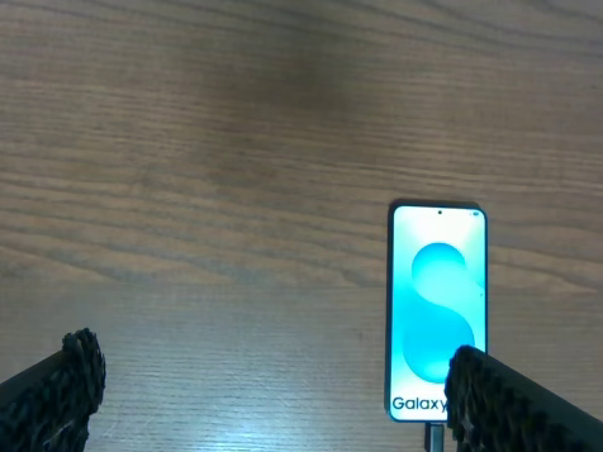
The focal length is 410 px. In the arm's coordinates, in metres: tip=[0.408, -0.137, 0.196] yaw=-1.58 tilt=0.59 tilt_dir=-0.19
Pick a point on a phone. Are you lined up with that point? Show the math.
Phone: pixel (437, 229)
Where the gripper would land: (238, 306)
Offset right in the image ≈ 0.145 m
Offset up in the image ≈ 0.056 m
Image right, in the arm's axes = (cos(yaw), sin(yaw)) = (cos(-1.58), sin(-1.58)) = (-0.009, -1.000)
Image up, in the arm's axes = (-sin(yaw), cos(yaw)) = (1.000, -0.009)
Move = offset right × image right + offset up × image up = 0.145 × (-0.009, -1.000) + 0.056 × (1.000, -0.009) = (0.055, -0.146) m
New position = tip + move = (0.408, -0.137) + (0.055, -0.146) = (0.463, -0.283) m
Distance to move = √(0.055² + (-0.146)²) = 0.156 m
Lined up (within 0.02 m)? 0.156 ≥ 0.02, so no
